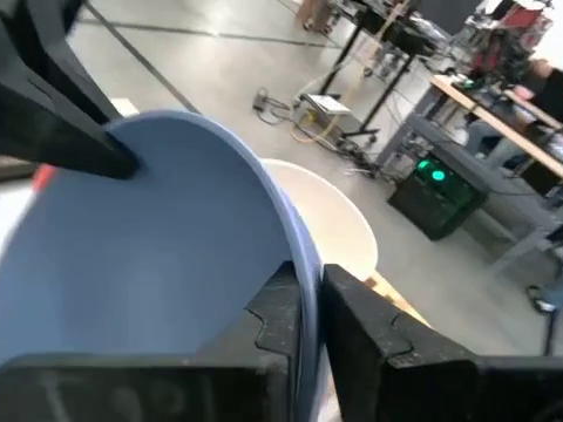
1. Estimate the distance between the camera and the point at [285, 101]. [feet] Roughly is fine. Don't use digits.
eleven feet
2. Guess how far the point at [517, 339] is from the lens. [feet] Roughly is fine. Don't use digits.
eight feet
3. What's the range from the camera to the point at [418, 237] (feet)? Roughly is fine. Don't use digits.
nine feet
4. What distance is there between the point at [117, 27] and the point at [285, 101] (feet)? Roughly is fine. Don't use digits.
five feet
